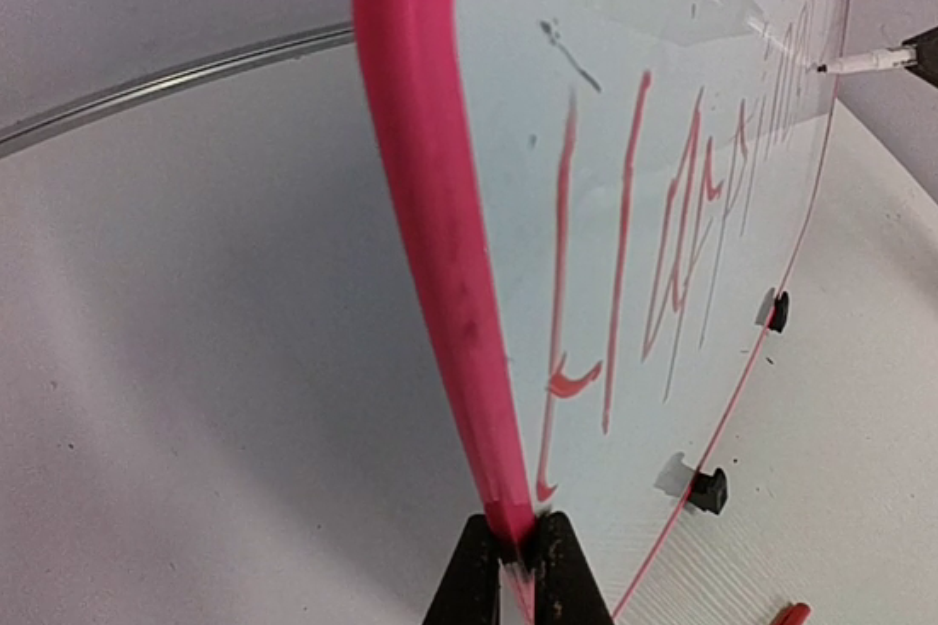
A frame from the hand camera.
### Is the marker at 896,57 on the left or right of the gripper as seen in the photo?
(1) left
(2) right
(2)

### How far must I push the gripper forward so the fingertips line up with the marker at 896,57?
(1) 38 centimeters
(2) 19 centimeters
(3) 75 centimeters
(2)

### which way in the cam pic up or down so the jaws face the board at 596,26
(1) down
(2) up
(2)

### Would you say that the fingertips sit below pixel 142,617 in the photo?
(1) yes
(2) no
(2)

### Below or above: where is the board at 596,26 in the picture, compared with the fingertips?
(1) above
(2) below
(1)

